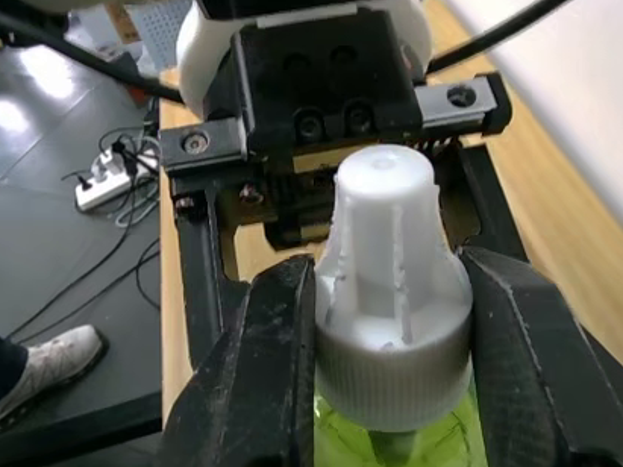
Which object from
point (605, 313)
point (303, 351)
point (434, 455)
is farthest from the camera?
point (605, 313)

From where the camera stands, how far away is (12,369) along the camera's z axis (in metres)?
0.998

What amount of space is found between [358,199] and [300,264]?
1.4 centimetres

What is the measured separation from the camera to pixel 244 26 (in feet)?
0.437

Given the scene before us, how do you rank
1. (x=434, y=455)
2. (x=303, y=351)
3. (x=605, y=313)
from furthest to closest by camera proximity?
1. (x=605, y=313)
2. (x=434, y=455)
3. (x=303, y=351)

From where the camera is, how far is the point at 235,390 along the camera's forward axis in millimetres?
66

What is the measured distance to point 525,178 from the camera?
0.394m

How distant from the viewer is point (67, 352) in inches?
40.91

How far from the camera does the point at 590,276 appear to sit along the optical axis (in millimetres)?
335

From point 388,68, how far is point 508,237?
45 millimetres

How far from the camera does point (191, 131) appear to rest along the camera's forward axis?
13.4 centimetres

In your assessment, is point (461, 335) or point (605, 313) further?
point (605, 313)

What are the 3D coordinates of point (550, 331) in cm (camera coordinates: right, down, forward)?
(2.8, 1.2, 6.9)

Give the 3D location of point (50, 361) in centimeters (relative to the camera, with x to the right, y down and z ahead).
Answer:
(-44.0, 21.6, 103.0)

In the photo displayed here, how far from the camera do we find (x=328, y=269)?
9.0 centimetres

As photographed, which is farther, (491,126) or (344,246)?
(491,126)

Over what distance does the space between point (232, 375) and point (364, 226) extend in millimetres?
27

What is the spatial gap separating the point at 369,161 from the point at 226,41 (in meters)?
0.070

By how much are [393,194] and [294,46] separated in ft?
0.203

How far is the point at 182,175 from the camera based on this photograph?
5.18 inches

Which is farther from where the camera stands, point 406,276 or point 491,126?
point 491,126

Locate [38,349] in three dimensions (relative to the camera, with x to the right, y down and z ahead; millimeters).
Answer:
(-465, 197, 1039)
